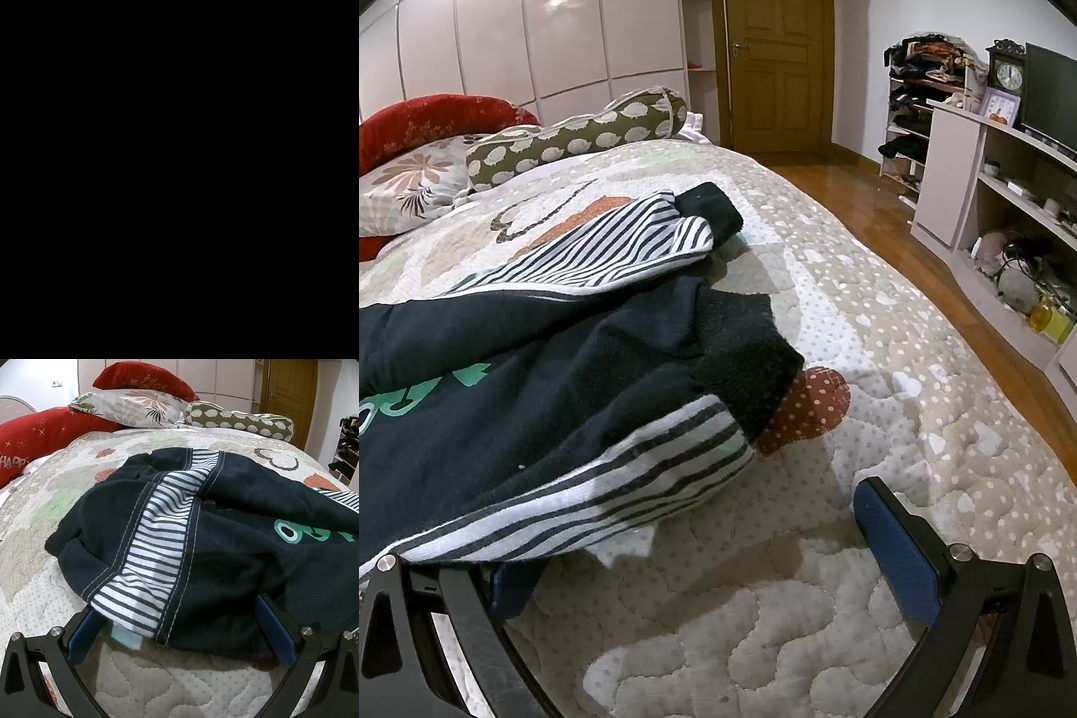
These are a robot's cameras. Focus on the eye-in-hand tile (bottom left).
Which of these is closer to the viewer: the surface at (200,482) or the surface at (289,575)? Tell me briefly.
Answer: the surface at (289,575)
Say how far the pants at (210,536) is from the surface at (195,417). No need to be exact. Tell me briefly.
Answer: 55 centimetres or so.
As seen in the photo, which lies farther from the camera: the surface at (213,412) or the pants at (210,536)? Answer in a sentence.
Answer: The farther one is the surface at (213,412).
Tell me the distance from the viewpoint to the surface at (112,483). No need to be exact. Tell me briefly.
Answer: Estimated at 13 centimetres.
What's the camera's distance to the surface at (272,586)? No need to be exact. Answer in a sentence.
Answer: The surface at (272,586) sits about 10 centimetres away.
